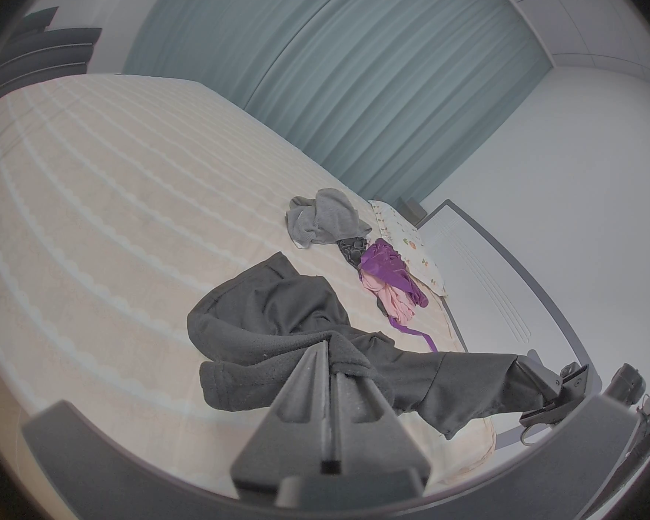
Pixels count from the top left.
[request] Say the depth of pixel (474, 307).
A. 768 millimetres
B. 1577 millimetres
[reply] A.
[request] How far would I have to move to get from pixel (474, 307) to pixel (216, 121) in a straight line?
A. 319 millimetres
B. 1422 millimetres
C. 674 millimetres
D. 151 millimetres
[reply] B.
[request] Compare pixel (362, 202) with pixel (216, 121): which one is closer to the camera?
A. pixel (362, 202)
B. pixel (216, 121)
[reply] B.
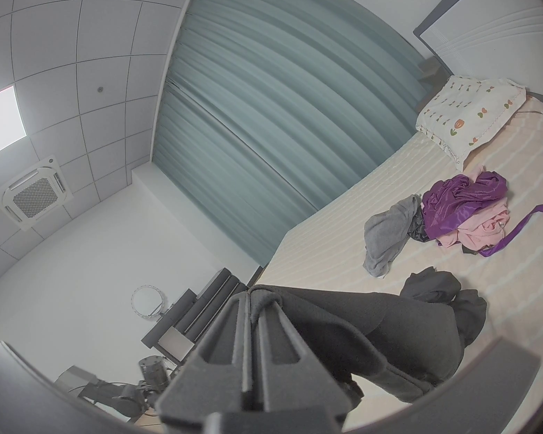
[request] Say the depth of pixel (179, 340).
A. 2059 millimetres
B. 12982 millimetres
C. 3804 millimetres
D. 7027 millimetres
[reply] A.
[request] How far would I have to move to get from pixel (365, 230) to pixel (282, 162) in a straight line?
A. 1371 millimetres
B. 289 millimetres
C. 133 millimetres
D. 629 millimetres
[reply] A.
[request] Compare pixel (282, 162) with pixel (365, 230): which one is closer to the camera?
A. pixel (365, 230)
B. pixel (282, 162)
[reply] A.
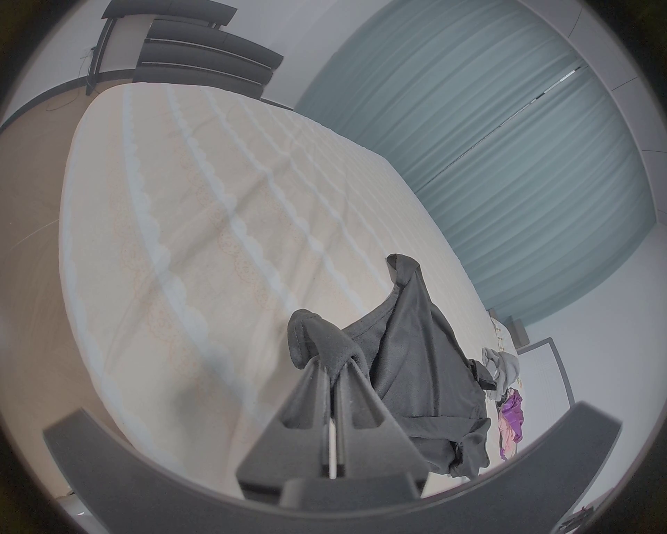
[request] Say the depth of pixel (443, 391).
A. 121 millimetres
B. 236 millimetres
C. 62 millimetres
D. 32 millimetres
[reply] B.
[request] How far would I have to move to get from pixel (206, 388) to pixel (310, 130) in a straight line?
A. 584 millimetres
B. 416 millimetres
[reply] A.
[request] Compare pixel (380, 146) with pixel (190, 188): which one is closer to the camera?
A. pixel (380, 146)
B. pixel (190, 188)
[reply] B.
